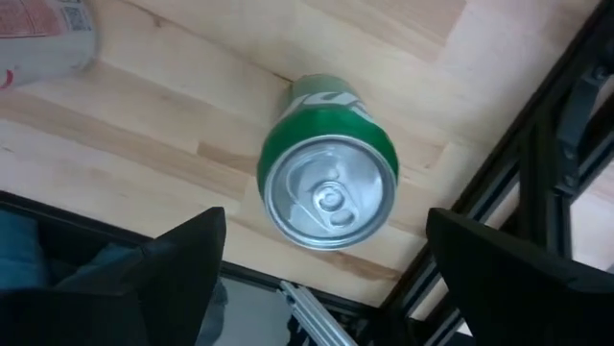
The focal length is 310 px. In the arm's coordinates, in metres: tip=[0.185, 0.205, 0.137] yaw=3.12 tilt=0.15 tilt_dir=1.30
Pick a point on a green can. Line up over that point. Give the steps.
Green can: at (329, 192)
Where the gripper would land: (333, 191)
Offset right in the image ≈ -0.001 m
Offset up in the image ≈ -0.001 m
Image right, in the arm's axes = (cos(yaw), sin(yaw)) = (cos(3.12), sin(3.12)) = (-1.000, 0.022)
Image up, in the arm's axes = (-sin(yaw), cos(yaw)) = (-0.022, -1.000)
Move = offset right × image right + offset up × image up = -0.001 × (-1.000, 0.022) + (-0.001) × (-0.022, -1.000) = (0.001, 0.001) m
Goal = tip + move = (0.185, 0.205) + (0.001, 0.001) = (0.186, 0.206) m
Distance to move = √(0.001² + 0.001²) = 0.001 m
Lined up to begin with (within 0.02 m)? 0.001 < 0.02, so yes
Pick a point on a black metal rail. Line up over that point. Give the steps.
Black metal rail: at (547, 164)
Where the gripper would land: (333, 191)
Offset right in the image ≈ 0.144 m
Offset up in the image ≈ -0.025 m (measured in the arm's xy plane; from this camera angle, the point appears above the landing spot)
Image right, in the arm's axes = (cos(yaw), sin(yaw)) = (cos(3.12), sin(3.12)) = (-1.000, 0.022)
Image up, in the arm's axes = (-sin(yaw), cos(yaw)) = (-0.022, -1.000)
Move = offset right × image right + offset up × image up = 0.144 × (-1.000, 0.022) + (-0.025) × (-0.022, -1.000) = (-0.143, 0.028) m
Goal = tip + move = (0.185, 0.205) + (-0.143, 0.028) = (0.042, 0.233) m
Distance to move = √((-0.143)² + 0.028²) = 0.146 m
Lined up to begin with (within 0.02 m)? 0.146 ≥ 0.02, so no
